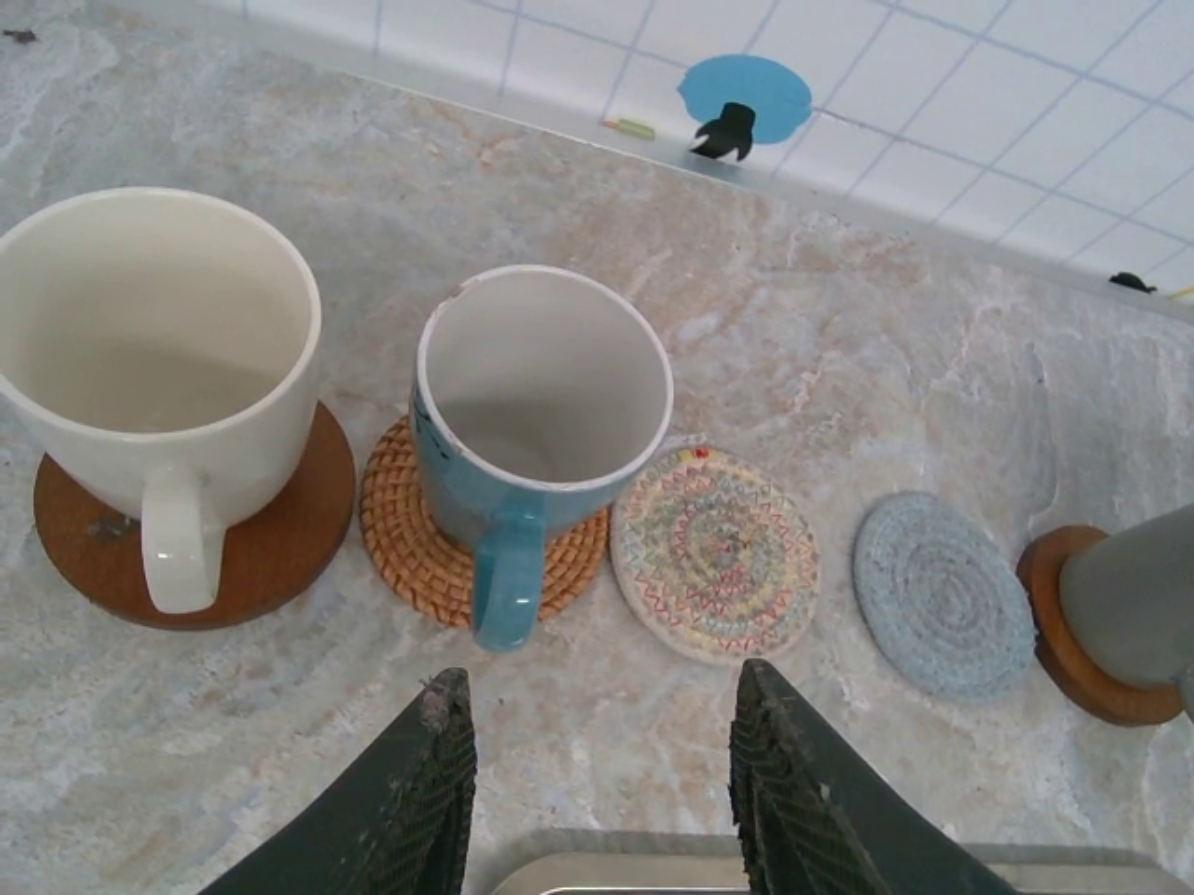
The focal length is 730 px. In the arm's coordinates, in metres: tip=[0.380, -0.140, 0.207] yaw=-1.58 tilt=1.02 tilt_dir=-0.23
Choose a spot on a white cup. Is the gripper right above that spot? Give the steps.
White cup: at (159, 357)
Spot straight below the gripper: (414, 796)
Offset right in the image ≈ -0.109 m
Offset up in the image ≈ 0.134 m
Image right, in the arm's axes = (cos(yaw), sin(yaw)) = (cos(-1.58), sin(-1.58)) = (-0.009, -1.000)
Image up, in the arm's axes = (-sin(yaw), cos(yaw)) = (1.000, -0.009)
Move = offset right × image right + offset up × image up = -0.109 × (-0.009, -1.000) + 0.134 × (1.000, -0.009) = (0.135, 0.108) m
Goal = tip + move = (0.380, -0.140) + (0.135, 0.108) = (0.515, -0.032) m
Length of the move = √(0.135² + 0.108²) = 0.173 m
Lined up (within 0.02 m)? 0.173 ≥ 0.02, so no
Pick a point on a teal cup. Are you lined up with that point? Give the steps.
Teal cup: at (538, 399)
Spot straight below the gripper: (414, 796)
Offset right in the image ≈ 0.027 m
Offset up in the image ≈ 0.143 m
Image right, in the arm's axes = (cos(yaw), sin(yaw)) = (cos(-1.58), sin(-1.58)) = (-0.009, -1.000)
Image up, in the arm's axes = (-sin(yaw), cos(yaw)) = (1.000, -0.009)
Move = offset right × image right + offset up × image up = 0.027 × (-0.009, -1.000) + 0.143 × (1.000, -0.009) = (0.143, -0.028) m
Goal = tip + move = (0.380, -0.140) + (0.143, -0.028) = (0.523, -0.168) m
Length of the move = √(0.143² + (-0.028)²) = 0.146 m
Lined up (within 0.02 m)? 0.146 ≥ 0.02, so no
